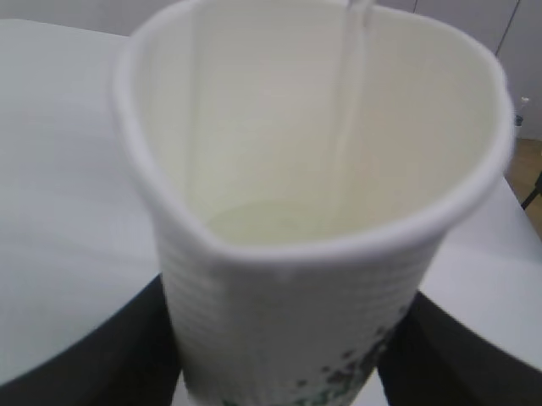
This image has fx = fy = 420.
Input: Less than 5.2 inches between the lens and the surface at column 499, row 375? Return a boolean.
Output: true
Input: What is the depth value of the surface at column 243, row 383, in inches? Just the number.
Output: 3.1
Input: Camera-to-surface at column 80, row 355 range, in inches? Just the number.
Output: 3.0
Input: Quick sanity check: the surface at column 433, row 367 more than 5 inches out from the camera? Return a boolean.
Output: false
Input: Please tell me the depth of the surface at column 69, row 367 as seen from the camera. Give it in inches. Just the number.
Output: 2.8
